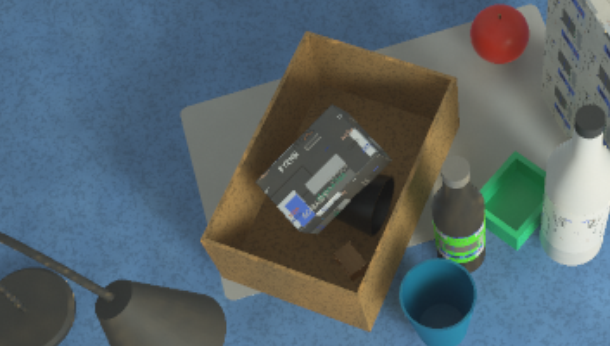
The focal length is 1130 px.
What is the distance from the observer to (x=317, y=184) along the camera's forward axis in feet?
4.25

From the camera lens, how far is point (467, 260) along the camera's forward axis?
1.32 metres

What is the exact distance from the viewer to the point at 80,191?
4.907ft

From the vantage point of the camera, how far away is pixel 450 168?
3.843 feet

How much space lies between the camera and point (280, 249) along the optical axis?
1.41m

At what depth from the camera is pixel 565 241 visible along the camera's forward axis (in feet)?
4.22

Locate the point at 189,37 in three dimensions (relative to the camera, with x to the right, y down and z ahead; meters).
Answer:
(-0.158, -0.186, 1.577)

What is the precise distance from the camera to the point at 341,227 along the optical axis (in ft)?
4.63

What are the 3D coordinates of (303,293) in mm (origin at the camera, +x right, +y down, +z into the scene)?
(-2, 141, 1317)

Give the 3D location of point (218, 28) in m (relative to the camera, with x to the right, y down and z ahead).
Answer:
(-0.118, -0.198, 1.577)

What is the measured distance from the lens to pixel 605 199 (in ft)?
3.93

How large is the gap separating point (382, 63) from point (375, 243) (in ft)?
0.73

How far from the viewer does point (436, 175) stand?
1416mm
